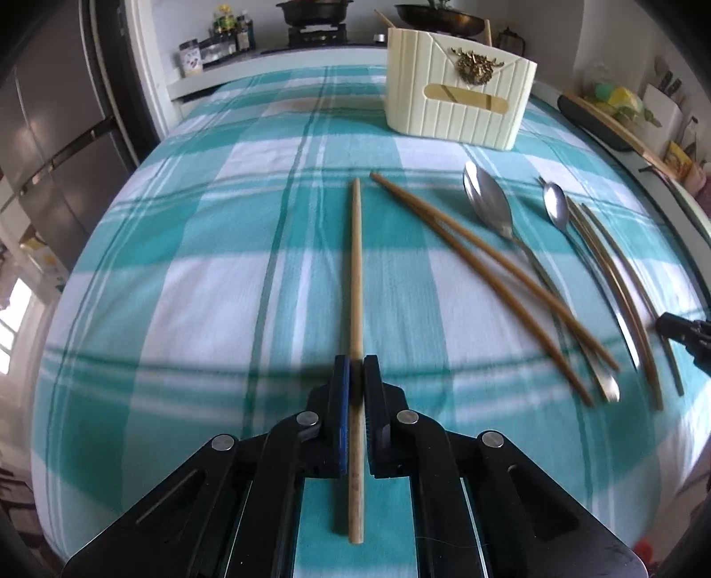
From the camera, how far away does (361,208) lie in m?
0.191

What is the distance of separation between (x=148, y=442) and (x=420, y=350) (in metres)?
0.154

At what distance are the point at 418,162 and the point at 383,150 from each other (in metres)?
0.039

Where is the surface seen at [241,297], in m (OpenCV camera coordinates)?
(-0.065, 0.002, 0.150)

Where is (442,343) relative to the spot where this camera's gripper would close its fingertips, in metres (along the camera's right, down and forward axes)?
(0.046, -0.009, 0.004)

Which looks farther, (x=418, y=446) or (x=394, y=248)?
(x=394, y=248)

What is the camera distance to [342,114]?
30.2 cm

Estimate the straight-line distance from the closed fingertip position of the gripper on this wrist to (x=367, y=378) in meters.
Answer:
0.035

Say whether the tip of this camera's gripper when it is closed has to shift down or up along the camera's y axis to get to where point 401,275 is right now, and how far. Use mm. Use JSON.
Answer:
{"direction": "up", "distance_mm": 46}

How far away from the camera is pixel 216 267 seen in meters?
0.162

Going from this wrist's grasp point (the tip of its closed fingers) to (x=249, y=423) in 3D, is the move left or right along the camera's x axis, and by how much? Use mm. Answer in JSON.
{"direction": "left", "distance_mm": 48}

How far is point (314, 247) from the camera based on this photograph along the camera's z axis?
17.0 cm

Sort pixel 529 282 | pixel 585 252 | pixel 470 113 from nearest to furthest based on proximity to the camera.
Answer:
pixel 529 282, pixel 585 252, pixel 470 113

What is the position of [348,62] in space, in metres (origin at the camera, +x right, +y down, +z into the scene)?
(-0.012, -0.563, 0.489)

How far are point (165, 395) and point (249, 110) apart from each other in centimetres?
41.6

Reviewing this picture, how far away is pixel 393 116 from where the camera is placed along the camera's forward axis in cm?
25.8

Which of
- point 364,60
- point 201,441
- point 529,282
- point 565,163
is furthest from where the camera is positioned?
point 364,60

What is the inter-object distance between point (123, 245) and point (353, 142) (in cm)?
24.6

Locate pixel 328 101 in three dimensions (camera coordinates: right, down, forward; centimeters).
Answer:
(-3.8, -29.0, 33.8)

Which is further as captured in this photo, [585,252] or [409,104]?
[409,104]

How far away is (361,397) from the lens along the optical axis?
0.377 feet

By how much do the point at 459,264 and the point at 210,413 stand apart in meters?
0.165

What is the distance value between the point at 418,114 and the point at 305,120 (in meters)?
0.143

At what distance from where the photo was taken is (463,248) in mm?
168

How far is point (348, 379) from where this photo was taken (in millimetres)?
100

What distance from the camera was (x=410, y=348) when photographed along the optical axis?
13.3 cm
